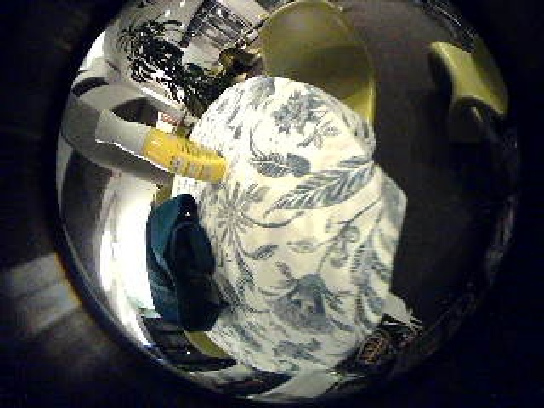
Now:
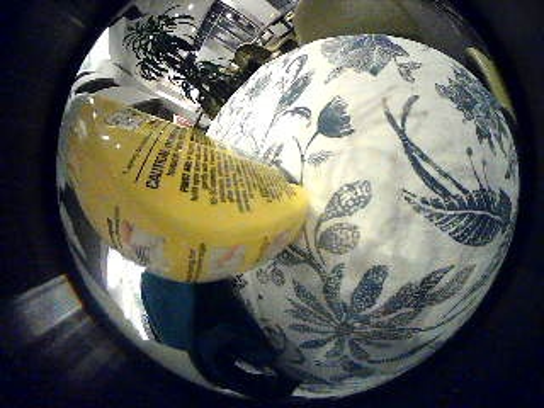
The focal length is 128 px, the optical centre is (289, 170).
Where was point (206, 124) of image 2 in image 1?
[190, 122]
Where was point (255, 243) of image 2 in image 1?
[200, 166]
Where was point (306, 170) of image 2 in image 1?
[228, 153]
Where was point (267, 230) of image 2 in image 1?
[204, 164]
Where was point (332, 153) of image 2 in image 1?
[234, 146]
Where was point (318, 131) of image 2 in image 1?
[233, 137]
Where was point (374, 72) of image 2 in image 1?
[256, 108]
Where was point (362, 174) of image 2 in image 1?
[239, 152]
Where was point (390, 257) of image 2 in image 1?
[240, 179]
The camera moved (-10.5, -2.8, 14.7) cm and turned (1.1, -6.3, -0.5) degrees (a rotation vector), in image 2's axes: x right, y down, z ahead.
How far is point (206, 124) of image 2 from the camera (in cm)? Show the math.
Same point in image 1: (190, 122)
Lens distortion: too large to triangulate
Estimated depth ≈ 284.4 cm
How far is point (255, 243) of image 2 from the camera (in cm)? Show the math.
Same point in image 1: (200, 166)
Lens distortion: too large to triangulate
Estimated depth ≈ 4.0 cm
